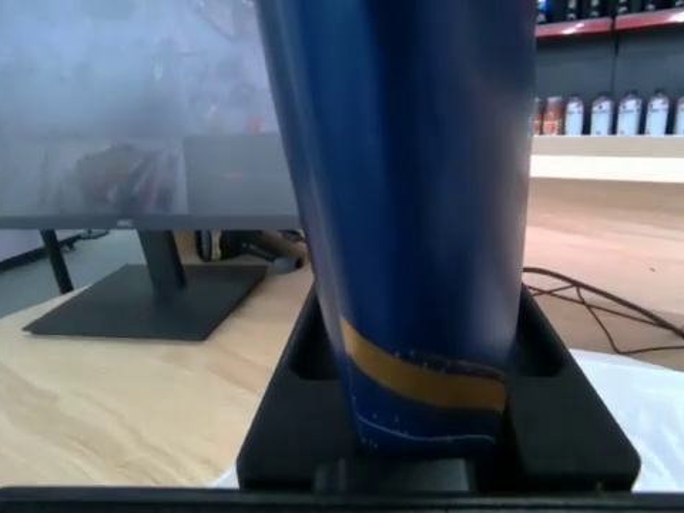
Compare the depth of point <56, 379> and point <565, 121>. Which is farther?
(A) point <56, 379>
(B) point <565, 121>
(B)
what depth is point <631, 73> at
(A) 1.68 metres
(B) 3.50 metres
(A)
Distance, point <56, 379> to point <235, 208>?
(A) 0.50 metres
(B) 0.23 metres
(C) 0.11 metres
(B)
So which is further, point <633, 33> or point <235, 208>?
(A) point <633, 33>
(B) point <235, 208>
(A)
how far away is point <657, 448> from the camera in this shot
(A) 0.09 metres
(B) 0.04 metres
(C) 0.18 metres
(C)
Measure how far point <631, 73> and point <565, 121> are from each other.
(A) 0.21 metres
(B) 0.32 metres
(B)
